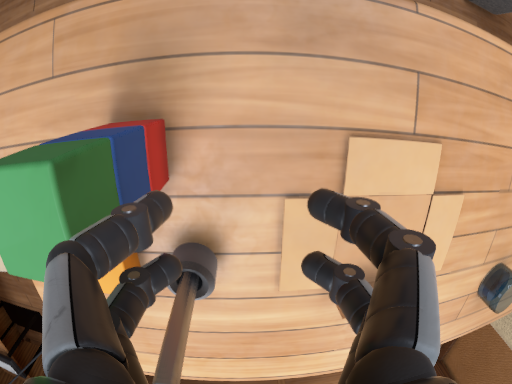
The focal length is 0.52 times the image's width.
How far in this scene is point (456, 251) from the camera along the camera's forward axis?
1.485 feet

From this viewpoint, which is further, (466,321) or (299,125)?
(466,321)

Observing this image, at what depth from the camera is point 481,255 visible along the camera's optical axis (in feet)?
1.535

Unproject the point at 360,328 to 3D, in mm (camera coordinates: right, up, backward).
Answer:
(43, -56, -93)

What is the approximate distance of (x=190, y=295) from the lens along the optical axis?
12.55 inches

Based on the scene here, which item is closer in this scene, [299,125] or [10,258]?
[10,258]

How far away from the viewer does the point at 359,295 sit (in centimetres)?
10.4

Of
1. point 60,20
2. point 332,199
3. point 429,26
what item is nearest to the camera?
point 332,199

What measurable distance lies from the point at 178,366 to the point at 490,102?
64.0 centimetres

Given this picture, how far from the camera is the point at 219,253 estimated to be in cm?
41.5

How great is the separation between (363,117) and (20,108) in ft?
1.835

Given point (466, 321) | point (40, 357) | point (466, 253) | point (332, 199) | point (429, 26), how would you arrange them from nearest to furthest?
point (332, 199), point (429, 26), point (466, 253), point (466, 321), point (40, 357)

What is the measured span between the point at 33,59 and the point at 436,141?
68.2cm

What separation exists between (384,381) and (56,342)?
6.1 centimetres

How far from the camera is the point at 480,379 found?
4.073 feet

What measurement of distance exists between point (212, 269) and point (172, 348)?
0.473 ft

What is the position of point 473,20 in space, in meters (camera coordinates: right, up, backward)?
(1.205, 0.950, -0.880)

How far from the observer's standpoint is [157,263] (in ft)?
0.416

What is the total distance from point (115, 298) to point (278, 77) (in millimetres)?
316

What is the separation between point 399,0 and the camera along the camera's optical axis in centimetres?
28.4

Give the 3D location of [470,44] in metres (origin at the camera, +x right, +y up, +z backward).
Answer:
(0.378, 0.260, -0.303)

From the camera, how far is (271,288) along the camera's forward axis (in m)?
0.446
